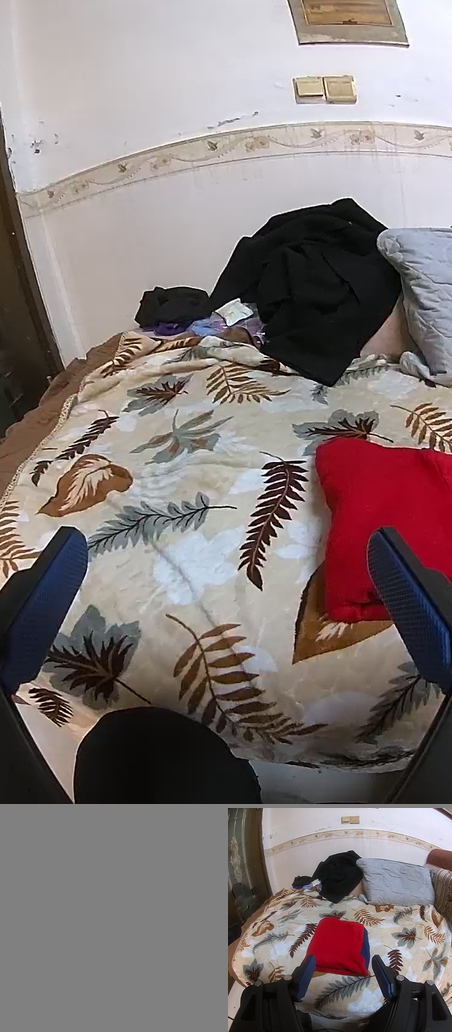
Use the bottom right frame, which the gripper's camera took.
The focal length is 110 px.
Straight-line distance, the plush blanket at <402, 929> to the red garment at <338, 945>: thirteen inches.
The red garment at <338, 945> measures eight inches across.
From the lens, the plush blanket at <402, 929> is about nineteen inches away.
